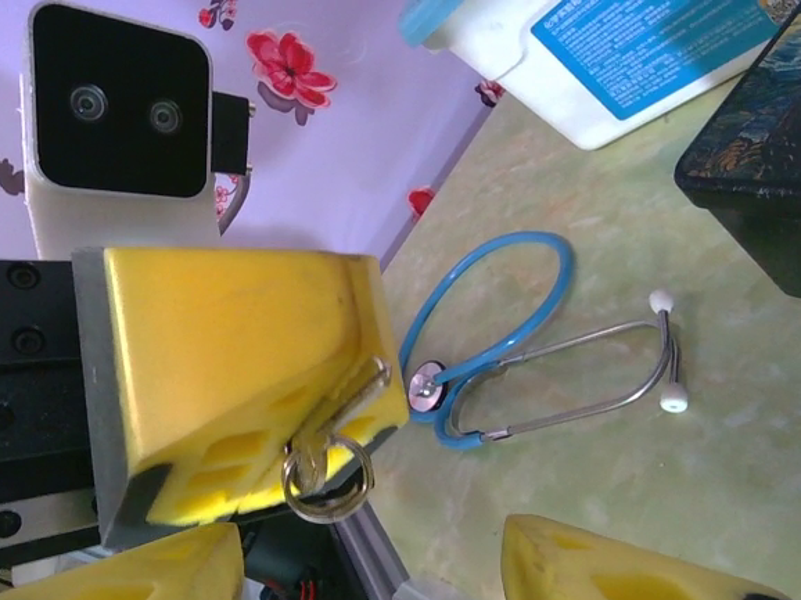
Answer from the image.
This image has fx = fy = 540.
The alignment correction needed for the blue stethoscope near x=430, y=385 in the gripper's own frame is 5.2 cm to the right and 14.5 cm down.
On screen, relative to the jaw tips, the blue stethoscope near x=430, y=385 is higher.
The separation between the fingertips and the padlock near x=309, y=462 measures 1.9 cm.
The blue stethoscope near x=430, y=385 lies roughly 33.9 cm from the fingertips.
